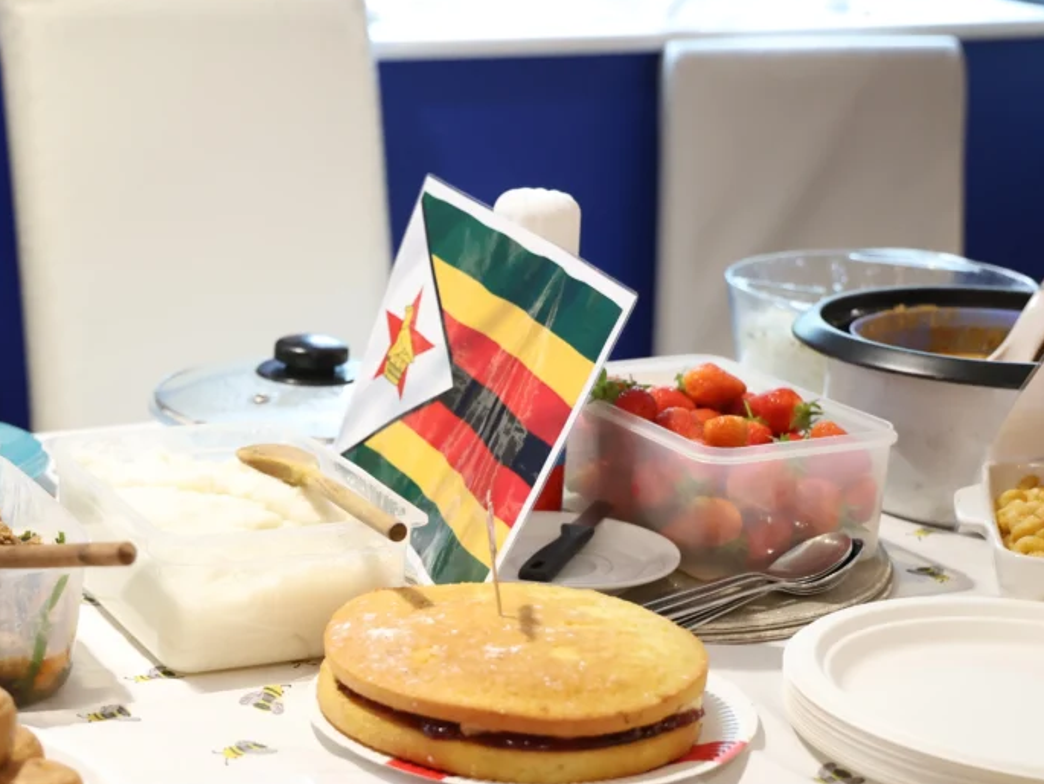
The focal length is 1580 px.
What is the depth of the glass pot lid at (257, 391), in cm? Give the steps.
Edges: (156, 386), (345, 409)
Actual size across the view: about 17.4 cm
Apparent size = sqrt((345 - 156)^2 + (409 - 386)^2) = 190 px
Depth = focal length * actual size / apparent size = 1580 * 17.4 / 190 = 144.7 cm
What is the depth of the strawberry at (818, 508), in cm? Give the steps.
Edges: (817, 477), (817, 534)
Actual size across the view: about 4.3 cm
Apparent size = 534 - 477 = 57 px
Depth = focal length * actual size / apparent size = 1580 * 4.3 / 57 = 119.2 cm
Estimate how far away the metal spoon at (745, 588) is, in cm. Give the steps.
Edges: (667, 619), (863, 542)
Actual size across the view: about 15.1 cm
Apparent size = sqrt((863 - 667)^2 + (619 - 542)^2) = 211 px
Depth = focal length * actual size / apparent size = 1580 * 15.1 / 211 = 113.1 cm
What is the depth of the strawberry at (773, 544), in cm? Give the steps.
Edges: (762, 515), (762, 567)
Actual size across the view: about 4.0 cm
Apparent size = 567 - 515 = 52 px
Depth = focal length * actual size / apparent size = 1580 * 4.0 / 52 = 121.5 cm
